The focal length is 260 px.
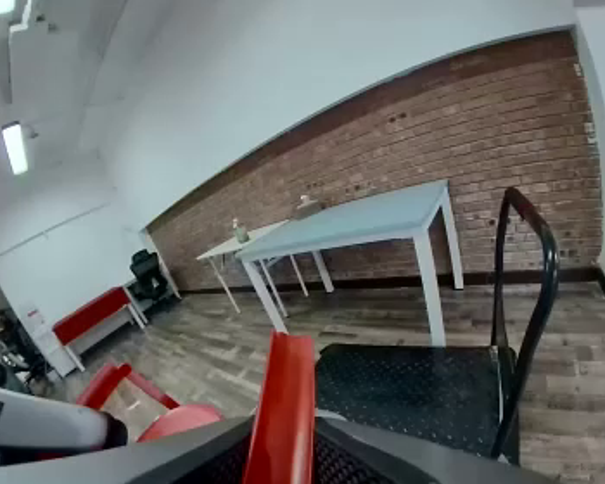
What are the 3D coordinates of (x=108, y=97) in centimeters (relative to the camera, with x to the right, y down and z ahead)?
(-238.7, -193.4, 271.4)

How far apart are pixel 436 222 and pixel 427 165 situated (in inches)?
14.51

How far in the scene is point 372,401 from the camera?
2.828 ft

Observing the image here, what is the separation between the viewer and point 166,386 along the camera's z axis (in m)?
1.71

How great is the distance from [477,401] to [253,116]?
7.176ft

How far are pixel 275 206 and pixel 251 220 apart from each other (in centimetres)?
37.8

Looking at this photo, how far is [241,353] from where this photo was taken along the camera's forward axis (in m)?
1.83

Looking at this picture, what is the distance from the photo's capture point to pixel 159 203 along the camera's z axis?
3260mm

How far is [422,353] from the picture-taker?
1.00m

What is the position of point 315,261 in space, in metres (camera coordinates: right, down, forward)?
(0.116, 0.173, 2.303)

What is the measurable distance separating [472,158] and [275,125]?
4.313 feet

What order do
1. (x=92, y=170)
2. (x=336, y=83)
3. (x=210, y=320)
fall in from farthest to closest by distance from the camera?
(x=92, y=170), (x=210, y=320), (x=336, y=83)

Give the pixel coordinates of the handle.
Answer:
[270,460]

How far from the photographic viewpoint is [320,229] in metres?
1.37

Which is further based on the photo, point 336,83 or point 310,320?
point 310,320

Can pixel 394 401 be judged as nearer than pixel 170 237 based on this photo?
Yes

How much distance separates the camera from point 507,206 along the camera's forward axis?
0.67m

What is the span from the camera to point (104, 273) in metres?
3.67
